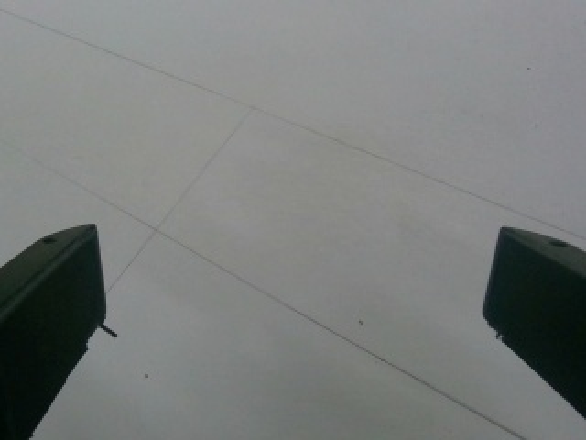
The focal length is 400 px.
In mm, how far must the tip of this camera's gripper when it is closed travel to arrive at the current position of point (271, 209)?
93

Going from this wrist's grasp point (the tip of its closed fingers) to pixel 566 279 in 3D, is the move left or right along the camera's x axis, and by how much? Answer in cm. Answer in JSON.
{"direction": "right", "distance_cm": 5.4}

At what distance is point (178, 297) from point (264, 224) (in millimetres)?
55

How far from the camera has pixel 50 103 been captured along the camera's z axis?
0.244 meters

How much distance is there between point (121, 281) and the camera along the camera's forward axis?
18.8 cm

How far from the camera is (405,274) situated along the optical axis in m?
0.187

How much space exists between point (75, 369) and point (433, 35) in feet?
0.902

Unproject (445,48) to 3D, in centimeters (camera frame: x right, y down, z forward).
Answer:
(9.4, -10.6, 25.4)

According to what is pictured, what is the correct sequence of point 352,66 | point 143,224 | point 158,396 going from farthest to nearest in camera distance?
1. point 352,66
2. point 143,224
3. point 158,396

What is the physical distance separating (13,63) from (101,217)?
15.7 cm

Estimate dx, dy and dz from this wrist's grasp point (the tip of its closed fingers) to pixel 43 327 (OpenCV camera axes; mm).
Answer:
(-40, 11, -50)

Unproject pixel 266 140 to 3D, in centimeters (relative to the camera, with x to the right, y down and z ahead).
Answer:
(-1.5, -4.5, 22.5)

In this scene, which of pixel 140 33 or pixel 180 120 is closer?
pixel 180 120

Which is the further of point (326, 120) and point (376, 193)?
point (326, 120)

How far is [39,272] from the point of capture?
6.3cm

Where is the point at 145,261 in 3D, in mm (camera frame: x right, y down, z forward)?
(-73, 21, 192)

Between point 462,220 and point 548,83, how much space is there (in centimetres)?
10.8

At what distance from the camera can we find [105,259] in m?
0.191

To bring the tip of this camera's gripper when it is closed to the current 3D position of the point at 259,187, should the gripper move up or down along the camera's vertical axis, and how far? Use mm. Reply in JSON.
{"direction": "up", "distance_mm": 23}

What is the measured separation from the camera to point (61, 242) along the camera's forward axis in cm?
7.4

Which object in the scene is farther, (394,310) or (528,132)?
(528,132)

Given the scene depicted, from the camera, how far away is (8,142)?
230mm

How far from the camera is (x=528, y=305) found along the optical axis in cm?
9.0

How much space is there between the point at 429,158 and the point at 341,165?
4.6 cm

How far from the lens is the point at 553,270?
0.084 m

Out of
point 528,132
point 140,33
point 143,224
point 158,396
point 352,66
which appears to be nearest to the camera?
point 158,396

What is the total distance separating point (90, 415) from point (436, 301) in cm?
15.7
